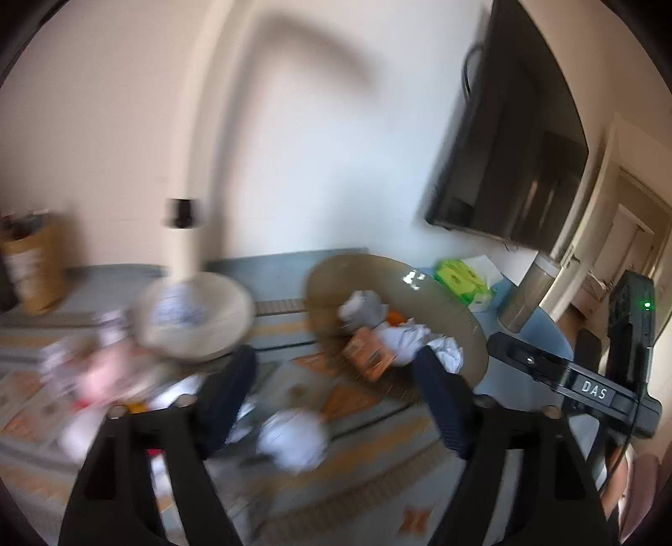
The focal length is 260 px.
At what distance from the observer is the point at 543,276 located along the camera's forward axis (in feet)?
1.292

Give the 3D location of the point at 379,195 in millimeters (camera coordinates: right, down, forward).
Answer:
(82, -150, 432)

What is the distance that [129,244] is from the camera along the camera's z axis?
293 millimetres

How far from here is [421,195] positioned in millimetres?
467

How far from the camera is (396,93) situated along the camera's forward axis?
1.051ft

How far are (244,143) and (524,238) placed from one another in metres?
0.695

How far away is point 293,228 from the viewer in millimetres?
405

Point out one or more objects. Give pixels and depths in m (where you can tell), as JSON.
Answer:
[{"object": "tall cylinder", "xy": [529, 294], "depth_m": 0.432}, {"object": "green tissue box", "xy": [462, 281], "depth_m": 0.517}, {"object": "dark screen", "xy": [512, 159], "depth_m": 0.368}, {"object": "shallow round woven tray", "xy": [424, 289], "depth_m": 0.388}, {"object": "pink plush toy", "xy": [105, 370]}, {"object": "orange snack box", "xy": [370, 355], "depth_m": 0.270}]

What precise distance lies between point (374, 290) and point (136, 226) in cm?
37.1

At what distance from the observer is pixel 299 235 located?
16.46 inches

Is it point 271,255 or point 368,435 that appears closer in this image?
point 368,435

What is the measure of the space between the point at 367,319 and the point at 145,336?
27.1 cm

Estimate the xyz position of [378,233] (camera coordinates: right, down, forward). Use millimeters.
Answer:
(87, -92, 483)

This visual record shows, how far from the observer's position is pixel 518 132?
333 millimetres

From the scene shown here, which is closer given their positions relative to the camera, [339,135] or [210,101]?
[210,101]

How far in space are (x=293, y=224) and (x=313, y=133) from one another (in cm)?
14.6

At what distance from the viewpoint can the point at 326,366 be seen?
0.299m

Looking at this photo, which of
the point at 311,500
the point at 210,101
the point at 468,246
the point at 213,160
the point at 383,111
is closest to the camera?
the point at 311,500
